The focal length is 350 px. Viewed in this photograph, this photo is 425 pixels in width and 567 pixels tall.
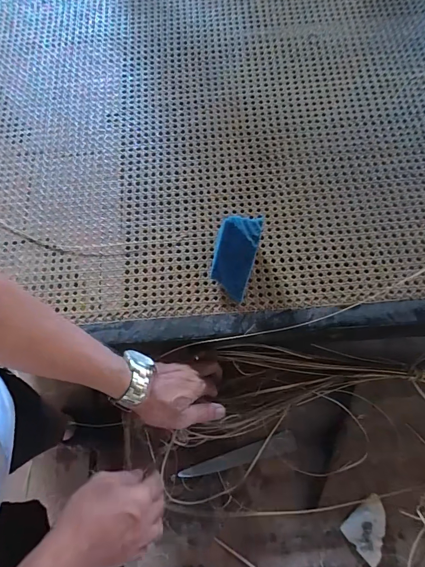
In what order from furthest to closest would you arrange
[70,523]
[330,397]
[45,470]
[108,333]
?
[45,470], [330,397], [108,333], [70,523]

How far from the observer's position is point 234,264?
1.563 ft

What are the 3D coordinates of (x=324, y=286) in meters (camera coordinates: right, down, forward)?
(0.156, 0.004, 0.497)

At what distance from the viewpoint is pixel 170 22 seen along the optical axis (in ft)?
2.278

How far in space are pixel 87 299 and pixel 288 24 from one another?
2.084ft

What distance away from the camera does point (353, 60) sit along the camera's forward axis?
639mm

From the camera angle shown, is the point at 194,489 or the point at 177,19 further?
the point at 177,19

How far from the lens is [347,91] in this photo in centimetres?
61.0

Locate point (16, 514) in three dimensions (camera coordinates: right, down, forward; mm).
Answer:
(-358, 421, 647)

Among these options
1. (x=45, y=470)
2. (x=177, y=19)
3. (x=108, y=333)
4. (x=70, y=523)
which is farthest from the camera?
(x=45, y=470)

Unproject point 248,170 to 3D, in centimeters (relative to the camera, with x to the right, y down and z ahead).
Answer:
(5.6, -17.9, 56.2)

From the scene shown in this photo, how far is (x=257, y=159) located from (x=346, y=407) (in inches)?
16.25

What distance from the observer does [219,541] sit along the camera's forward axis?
49.9 cm

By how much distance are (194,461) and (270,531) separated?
0.467 feet

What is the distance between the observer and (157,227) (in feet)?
1.767

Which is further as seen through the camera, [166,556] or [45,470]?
[45,470]

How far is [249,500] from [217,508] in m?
0.047

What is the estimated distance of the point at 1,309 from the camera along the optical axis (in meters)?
0.323

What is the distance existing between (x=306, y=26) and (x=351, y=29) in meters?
0.083

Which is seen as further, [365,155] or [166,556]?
[365,155]

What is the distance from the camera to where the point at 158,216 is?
54.4cm

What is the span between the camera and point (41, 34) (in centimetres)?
70.1

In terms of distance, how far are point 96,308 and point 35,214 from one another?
0.626 feet
